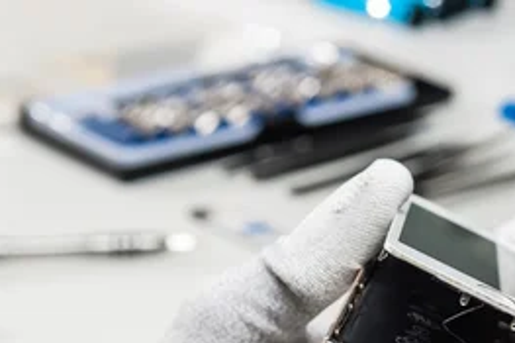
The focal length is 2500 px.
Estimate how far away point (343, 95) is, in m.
1.042
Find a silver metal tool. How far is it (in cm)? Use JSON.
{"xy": [63, 245], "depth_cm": 91.3}
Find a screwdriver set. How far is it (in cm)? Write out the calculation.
Position in the image: (232, 110)
Edge pixels: (32, 134), (443, 87)
Size in the image = sqrt((443 - 32)^2 + (134 - 87)^2) = 414 px
Actual size: about 17.0 cm
Depth = focal length * actual size / size in the image = 2500 * 17.0 / 414 = 102.7 cm
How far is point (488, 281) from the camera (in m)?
0.653
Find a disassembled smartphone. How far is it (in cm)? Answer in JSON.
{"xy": [459, 334], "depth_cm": 65.4}
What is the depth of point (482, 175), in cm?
97.9
